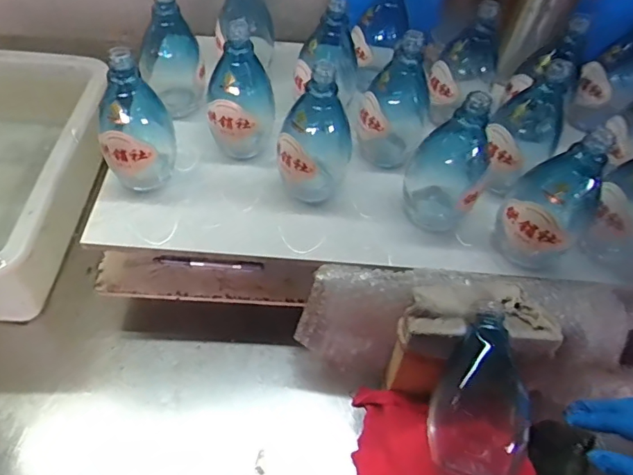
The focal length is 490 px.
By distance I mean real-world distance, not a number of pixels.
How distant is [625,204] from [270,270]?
357mm

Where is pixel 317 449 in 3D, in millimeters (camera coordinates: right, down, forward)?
(0, 209, 486)

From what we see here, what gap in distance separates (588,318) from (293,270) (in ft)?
0.950

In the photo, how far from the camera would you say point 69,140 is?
1.778 ft

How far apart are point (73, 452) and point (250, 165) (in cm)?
34.3

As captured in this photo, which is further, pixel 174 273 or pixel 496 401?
pixel 174 273

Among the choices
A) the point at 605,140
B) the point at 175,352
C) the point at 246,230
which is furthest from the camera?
the point at 246,230

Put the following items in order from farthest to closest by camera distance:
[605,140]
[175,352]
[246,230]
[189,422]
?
[246,230] > [175,352] > [189,422] > [605,140]

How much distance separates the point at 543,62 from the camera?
1.884 ft

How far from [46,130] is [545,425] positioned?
2.414 ft

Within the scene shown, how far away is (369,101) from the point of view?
525 mm

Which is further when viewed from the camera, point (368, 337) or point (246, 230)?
point (246, 230)

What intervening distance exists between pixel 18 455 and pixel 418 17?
0.697m

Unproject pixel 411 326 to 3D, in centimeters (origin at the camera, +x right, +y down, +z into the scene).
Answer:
(8.0, 7.6, 42.9)

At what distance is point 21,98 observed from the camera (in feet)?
2.188

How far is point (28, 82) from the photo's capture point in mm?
662

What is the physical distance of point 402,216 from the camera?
1.741 feet

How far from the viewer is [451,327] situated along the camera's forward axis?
431 mm

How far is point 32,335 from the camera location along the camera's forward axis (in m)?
0.543

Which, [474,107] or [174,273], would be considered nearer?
[474,107]

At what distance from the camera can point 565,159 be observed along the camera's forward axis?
453mm

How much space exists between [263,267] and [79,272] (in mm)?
247

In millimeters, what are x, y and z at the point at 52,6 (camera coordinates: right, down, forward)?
(-377, -330, 672)
